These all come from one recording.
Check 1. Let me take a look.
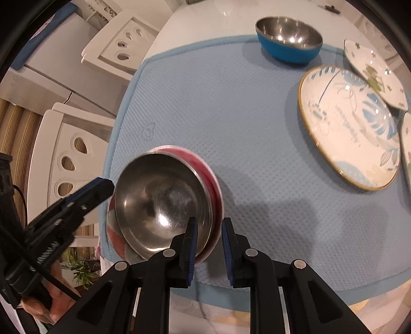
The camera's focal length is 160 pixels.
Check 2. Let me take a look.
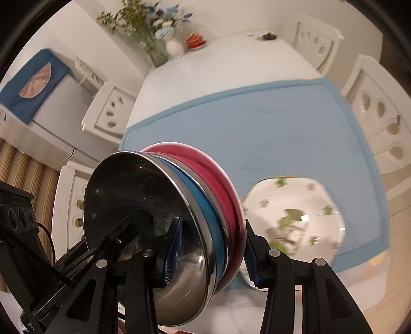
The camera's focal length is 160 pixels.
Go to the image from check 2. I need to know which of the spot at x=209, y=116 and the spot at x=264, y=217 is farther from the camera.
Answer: The spot at x=209, y=116.
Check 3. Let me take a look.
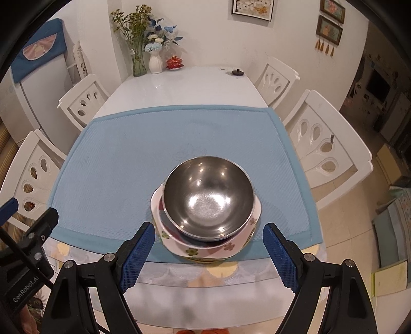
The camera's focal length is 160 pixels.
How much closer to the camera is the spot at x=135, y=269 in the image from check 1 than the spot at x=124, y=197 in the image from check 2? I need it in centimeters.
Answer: 7 centimetres.
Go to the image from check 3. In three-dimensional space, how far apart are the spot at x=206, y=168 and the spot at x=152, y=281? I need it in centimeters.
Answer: Around 22 centimetres.
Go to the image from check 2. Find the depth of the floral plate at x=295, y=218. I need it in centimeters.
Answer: Around 22 centimetres.
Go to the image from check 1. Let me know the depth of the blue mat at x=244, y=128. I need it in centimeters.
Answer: Around 17 centimetres.
